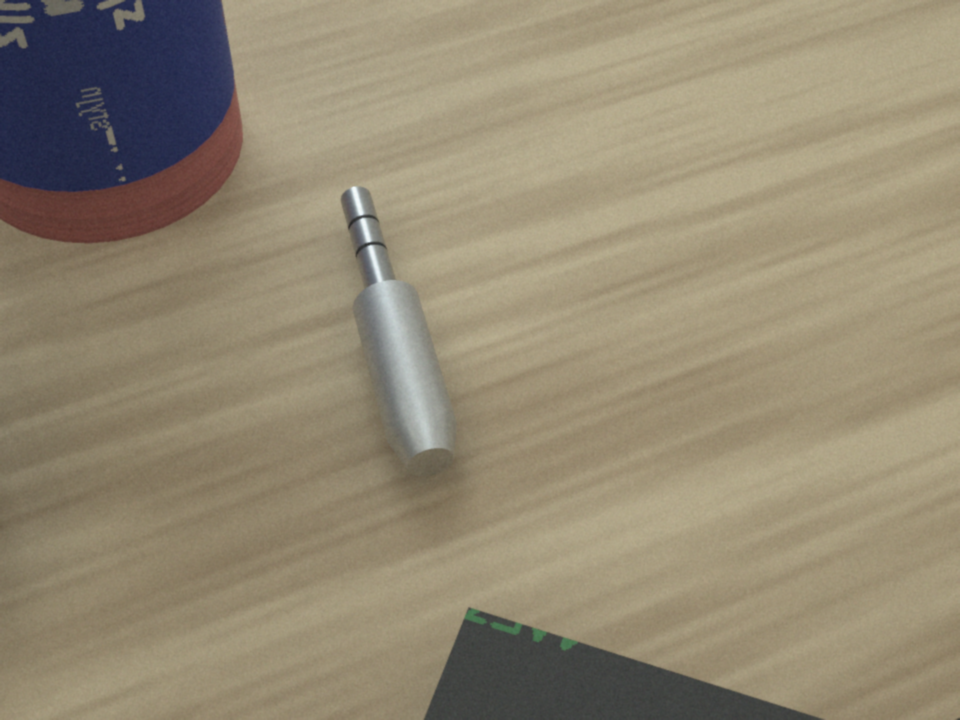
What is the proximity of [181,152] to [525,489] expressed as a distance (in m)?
0.098

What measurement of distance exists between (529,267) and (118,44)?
9.0cm

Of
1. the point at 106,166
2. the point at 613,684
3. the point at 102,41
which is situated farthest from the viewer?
the point at 106,166

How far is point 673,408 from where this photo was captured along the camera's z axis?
0.889 feet

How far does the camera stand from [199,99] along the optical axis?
0.285m

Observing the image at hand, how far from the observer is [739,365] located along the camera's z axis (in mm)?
277

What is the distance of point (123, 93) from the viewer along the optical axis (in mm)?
269

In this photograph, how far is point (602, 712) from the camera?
0.734 ft

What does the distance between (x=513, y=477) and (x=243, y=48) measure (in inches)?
5.22

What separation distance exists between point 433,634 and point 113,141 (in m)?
0.113

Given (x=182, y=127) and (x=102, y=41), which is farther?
(x=182, y=127)

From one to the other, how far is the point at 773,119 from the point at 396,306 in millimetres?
104

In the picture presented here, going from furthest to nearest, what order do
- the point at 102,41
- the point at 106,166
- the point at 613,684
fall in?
the point at 106,166, the point at 102,41, the point at 613,684

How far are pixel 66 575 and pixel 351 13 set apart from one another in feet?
0.513

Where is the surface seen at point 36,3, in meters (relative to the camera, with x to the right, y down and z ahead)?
(-0.076, -0.061, 0.249)

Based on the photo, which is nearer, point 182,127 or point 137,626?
point 137,626

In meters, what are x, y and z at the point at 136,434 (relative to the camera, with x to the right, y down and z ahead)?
(-0.063, 0.014, 0.267)

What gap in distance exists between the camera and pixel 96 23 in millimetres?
255

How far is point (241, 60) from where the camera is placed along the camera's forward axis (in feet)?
1.087

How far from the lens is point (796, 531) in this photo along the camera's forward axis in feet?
0.835

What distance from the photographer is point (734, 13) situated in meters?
0.342

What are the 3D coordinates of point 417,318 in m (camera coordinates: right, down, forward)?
(-0.012, -0.008, 0.269)
